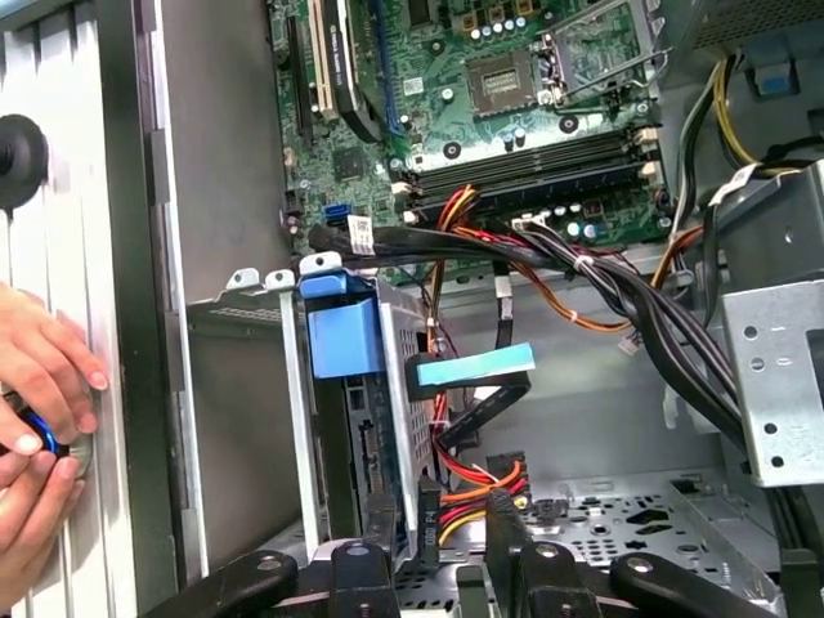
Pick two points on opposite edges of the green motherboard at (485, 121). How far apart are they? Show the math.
Actual size ≈ 24.7 cm
Edge pixels: (281, 126), (653, 118)
Size in the image = √((653 − 281)² + (126 − 118)²) = 372 px
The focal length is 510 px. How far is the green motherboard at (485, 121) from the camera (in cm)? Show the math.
Depth = focal length × actual size / size in the image = 510 × 24.7 / 372 = 33.9 cm
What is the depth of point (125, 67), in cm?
20.8
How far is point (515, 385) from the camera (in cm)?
19.8
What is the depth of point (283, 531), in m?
0.271
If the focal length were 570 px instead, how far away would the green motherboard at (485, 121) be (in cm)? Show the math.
Depth = focal length × actual size / size in the image = 570 × 24.7 / 372 = 37.8 cm
